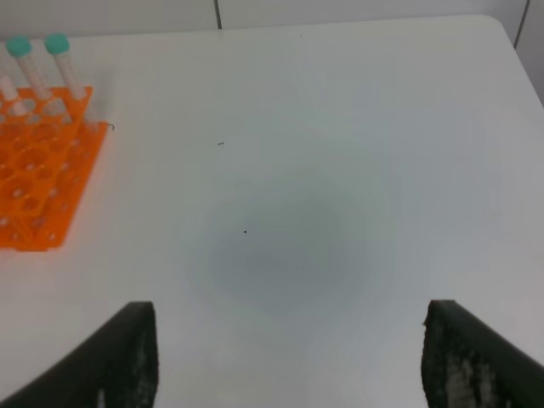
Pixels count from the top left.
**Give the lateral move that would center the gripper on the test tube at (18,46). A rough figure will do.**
Left 22cm.

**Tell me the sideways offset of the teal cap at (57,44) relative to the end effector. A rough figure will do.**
Left 18cm.

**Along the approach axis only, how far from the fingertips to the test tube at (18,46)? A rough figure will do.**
39cm.

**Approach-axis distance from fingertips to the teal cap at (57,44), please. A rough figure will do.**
39cm.

